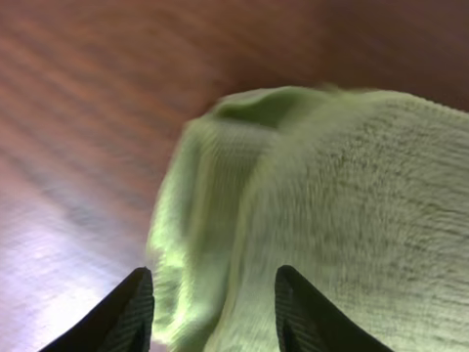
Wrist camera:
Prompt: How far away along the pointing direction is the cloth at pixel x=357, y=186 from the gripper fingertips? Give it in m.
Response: Around 0.061 m.

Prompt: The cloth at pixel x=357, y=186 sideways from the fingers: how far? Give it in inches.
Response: Right by 2.7 in.

